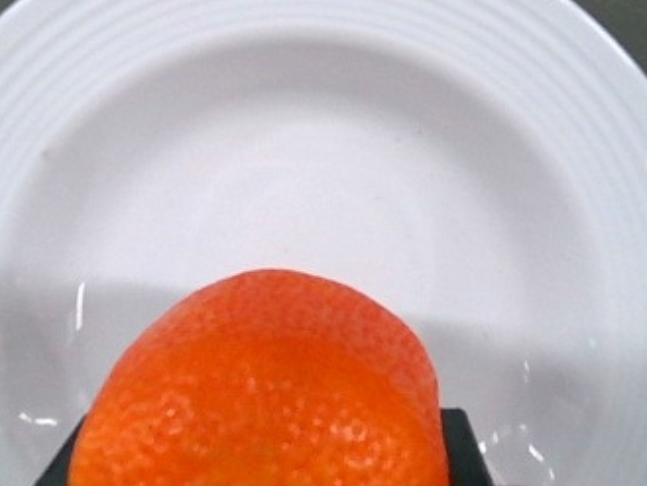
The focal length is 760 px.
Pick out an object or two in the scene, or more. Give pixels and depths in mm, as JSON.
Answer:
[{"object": "orange", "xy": [260, 447], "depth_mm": 114}, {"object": "plate", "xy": [280, 103], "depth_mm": 204}]

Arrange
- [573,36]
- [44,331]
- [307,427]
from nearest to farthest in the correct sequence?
[307,427] < [573,36] < [44,331]

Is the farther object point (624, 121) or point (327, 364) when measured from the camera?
point (624, 121)

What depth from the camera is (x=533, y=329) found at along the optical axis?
216 millimetres

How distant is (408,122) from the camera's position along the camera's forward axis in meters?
0.205

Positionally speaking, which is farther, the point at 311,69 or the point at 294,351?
the point at 311,69

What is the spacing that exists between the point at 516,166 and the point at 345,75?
52 mm

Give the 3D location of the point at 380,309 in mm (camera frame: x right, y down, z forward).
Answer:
(11, 13, 148)

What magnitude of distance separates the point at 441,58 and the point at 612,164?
0.172ft

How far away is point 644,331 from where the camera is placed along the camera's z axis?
20.5 cm

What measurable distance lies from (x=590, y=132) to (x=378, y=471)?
4.61 inches

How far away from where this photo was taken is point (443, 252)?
21.7 centimetres

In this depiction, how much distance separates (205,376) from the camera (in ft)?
0.392

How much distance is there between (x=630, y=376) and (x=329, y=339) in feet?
0.382

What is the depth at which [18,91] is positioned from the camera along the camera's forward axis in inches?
7.42

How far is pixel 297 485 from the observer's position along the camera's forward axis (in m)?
0.114

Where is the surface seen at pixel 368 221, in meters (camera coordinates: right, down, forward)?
(0.013, -0.006, 0.216)

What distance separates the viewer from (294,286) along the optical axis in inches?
5.63
